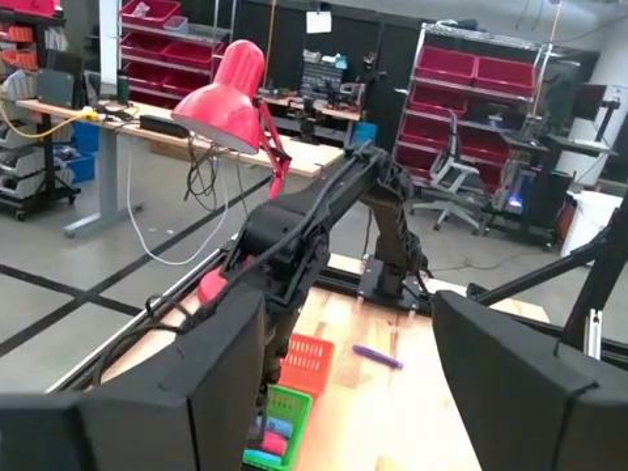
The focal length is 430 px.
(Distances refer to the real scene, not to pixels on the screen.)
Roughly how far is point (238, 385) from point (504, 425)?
0.159 feet

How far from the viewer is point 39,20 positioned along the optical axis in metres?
2.471

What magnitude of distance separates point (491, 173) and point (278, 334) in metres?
3.972

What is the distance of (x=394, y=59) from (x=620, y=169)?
2.353 m

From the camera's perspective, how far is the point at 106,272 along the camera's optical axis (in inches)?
93.65

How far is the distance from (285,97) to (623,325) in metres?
3.403

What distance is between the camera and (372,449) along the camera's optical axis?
0.540 metres

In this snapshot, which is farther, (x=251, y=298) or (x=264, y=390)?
(x=264, y=390)

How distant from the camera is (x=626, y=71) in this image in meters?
3.654

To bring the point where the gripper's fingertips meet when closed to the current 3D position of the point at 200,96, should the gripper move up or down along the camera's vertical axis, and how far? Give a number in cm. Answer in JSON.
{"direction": "up", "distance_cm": 19.4}

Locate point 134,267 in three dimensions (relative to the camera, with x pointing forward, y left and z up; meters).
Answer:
(2.486, 1.058, -0.189)

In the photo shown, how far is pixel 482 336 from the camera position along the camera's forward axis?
0.266 ft

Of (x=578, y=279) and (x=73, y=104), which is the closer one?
(x=73, y=104)

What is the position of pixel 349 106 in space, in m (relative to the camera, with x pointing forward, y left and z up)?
(4.318, -0.365, 1.310)

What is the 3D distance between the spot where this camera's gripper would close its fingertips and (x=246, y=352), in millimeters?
35

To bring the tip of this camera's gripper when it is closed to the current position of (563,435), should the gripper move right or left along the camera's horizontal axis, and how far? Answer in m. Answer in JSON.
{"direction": "right", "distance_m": 0.025}

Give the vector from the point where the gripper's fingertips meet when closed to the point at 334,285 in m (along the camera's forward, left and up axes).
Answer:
(0.786, -0.032, -0.086)

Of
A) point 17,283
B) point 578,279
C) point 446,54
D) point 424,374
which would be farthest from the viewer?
point 446,54

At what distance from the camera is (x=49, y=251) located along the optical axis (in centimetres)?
247.9

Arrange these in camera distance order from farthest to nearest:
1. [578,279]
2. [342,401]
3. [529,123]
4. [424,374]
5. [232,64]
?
[529,123], [578,279], [424,374], [342,401], [232,64]

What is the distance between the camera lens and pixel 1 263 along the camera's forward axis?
2286 millimetres

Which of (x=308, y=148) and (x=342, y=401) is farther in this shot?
(x=308, y=148)

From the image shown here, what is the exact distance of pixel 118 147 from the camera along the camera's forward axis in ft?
9.433

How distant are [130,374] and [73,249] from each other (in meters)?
2.878

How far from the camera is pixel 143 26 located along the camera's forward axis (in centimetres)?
470.6

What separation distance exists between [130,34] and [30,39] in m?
2.646

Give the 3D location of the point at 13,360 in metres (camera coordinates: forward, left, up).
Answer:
(1.684, 1.208, -0.503)
